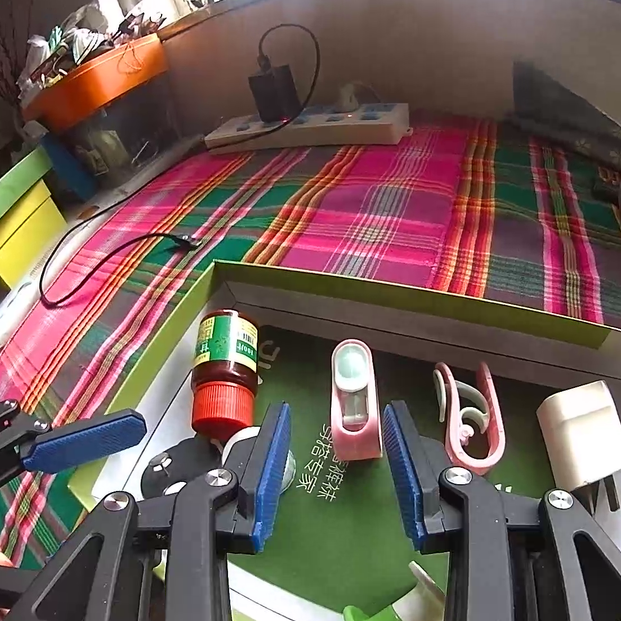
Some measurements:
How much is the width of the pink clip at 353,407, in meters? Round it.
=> It measures about 0.02 meters.
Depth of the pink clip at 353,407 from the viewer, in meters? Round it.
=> Around 0.13 meters.
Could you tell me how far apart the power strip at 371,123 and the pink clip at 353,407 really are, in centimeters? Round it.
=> Straight line: 30 centimeters.
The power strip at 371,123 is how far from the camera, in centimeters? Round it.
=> About 31 centimeters.
